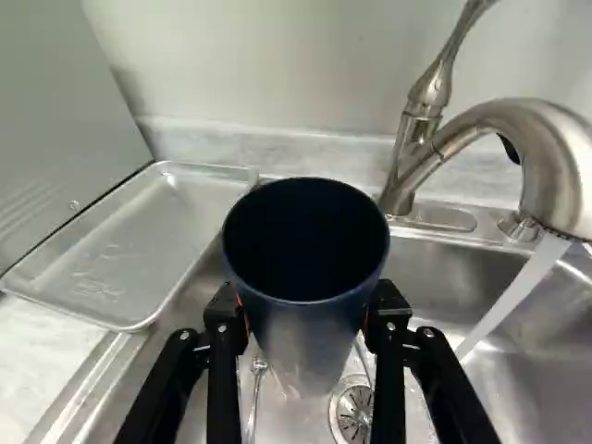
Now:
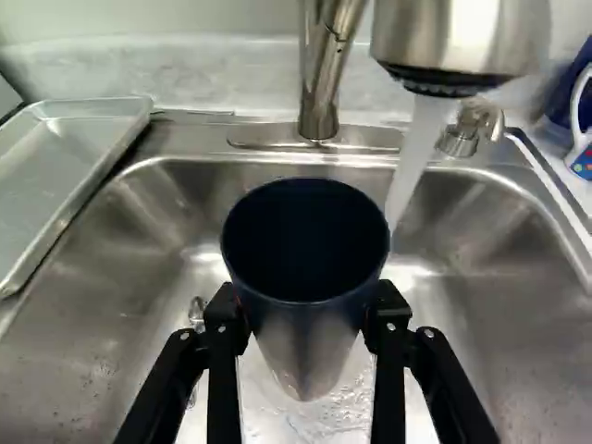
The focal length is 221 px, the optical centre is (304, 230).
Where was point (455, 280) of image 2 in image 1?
[519, 359]
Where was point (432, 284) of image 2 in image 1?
[495, 360]
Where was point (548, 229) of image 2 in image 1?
out of view
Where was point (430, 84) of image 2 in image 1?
[567, 237]
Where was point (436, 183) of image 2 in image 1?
[501, 262]
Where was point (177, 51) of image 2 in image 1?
[284, 139]
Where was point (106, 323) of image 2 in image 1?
hidden
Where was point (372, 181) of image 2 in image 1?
[440, 254]
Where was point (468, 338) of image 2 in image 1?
[535, 422]
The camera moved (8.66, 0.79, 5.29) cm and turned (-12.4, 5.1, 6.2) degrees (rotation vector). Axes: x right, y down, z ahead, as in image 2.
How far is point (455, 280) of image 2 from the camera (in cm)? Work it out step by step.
Same point in image 1: (519, 359)
Lens distortion: too large to triangulate
Depth ≈ 37.8 cm
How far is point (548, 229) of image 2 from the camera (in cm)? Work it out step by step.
Same point in image 1: out of view, so can't triangulate
Depth ≈ 24.1 cm
